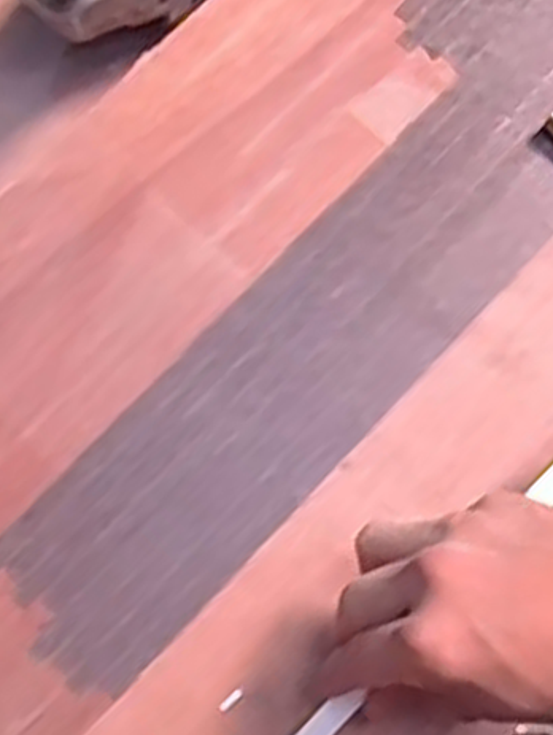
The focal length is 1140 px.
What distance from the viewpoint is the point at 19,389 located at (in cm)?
51.6

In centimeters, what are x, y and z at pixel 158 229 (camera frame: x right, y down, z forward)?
(-5.5, -6.4, 53.6)

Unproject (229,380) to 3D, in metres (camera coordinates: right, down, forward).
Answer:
(-0.021, 0.006, 0.523)

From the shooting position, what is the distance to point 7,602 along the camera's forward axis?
0.490 m

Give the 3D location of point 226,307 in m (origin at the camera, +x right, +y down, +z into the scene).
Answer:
(-0.023, -0.027, 0.530)

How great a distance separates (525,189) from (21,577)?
29.3 cm

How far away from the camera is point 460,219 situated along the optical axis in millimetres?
544

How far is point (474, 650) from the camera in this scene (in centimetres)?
37.8

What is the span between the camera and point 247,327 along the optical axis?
0.530m

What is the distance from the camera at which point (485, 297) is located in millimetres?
535

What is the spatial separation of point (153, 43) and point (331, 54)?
8.9cm

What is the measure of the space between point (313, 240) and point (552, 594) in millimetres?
222

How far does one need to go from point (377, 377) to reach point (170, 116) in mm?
159

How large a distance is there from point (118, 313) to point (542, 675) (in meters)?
0.254

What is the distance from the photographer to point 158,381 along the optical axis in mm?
518

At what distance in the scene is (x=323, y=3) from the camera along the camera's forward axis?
1.874 ft

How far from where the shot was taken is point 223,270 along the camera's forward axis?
1.750 feet

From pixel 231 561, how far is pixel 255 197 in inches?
6.70
